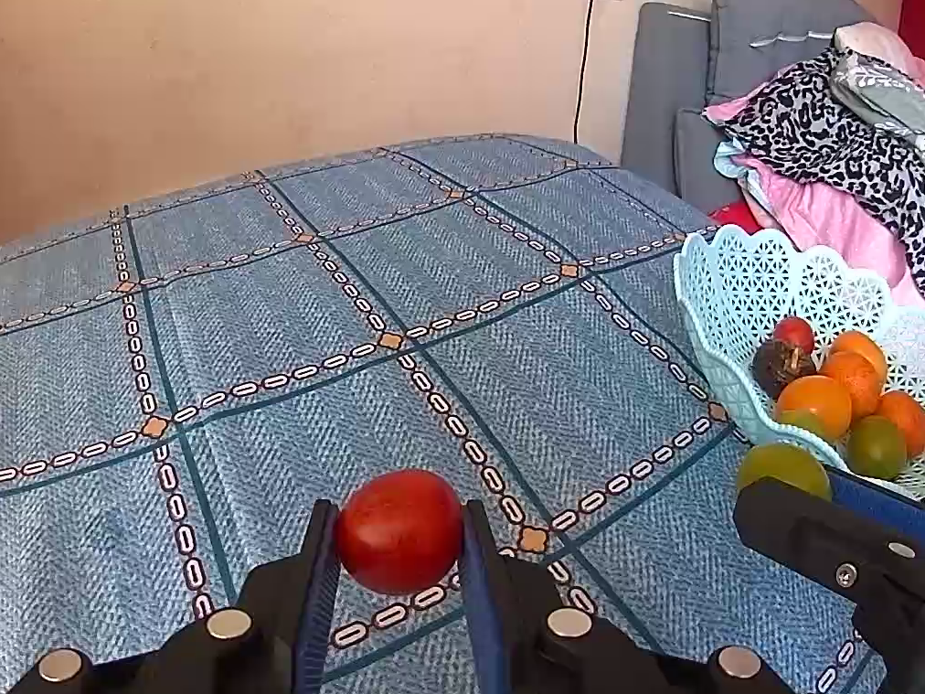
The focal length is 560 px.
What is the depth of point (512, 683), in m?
0.070
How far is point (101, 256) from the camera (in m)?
0.367
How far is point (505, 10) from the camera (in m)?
1.085
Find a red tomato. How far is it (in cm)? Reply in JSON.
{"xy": [398, 531], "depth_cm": 10.7}
